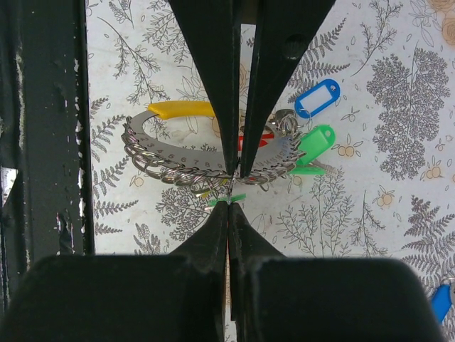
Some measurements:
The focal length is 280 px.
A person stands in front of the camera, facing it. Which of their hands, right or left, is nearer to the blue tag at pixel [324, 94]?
left
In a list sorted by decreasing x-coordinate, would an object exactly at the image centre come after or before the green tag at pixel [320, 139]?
after
